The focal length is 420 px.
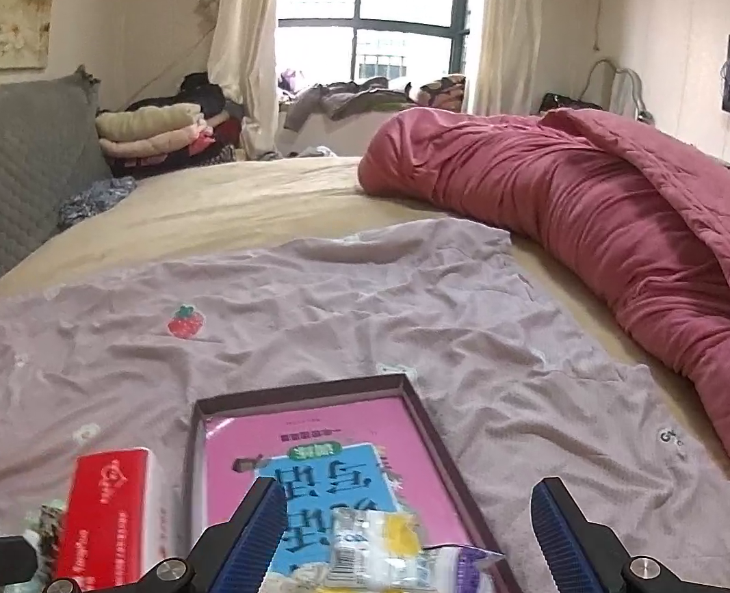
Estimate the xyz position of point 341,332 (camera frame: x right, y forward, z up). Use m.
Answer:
(-0.031, 0.562, -0.047)

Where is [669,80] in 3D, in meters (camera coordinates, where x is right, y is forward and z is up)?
(1.911, 2.000, 1.572)

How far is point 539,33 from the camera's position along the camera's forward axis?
2.65 m

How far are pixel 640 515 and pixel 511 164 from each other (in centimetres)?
81.4

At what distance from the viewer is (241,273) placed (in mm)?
715

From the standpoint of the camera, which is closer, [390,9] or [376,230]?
[376,230]

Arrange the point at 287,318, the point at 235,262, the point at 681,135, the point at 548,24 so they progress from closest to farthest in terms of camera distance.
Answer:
the point at 287,318, the point at 235,262, the point at 681,135, the point at 548,24

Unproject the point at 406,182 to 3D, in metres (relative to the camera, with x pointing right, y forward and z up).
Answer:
(0.105, 1.119, 0.313)

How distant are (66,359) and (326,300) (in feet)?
1.37

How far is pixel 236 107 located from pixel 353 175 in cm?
148.7

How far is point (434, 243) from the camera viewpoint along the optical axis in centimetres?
76.8

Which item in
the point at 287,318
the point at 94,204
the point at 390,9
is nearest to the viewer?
the point at 287,318

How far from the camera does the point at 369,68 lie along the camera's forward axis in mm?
3378

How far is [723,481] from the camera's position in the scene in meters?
0.29

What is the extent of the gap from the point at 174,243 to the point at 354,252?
17.49 inches

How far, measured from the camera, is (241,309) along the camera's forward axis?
0.61 m

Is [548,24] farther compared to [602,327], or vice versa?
[548,24]

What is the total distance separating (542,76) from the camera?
287.8 cm

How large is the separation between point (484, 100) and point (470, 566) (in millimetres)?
3158

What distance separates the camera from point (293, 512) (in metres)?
0.32

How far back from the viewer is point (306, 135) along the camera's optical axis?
2.87 metres

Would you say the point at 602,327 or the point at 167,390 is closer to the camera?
the point at 167,390

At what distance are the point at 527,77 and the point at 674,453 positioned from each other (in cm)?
329.5
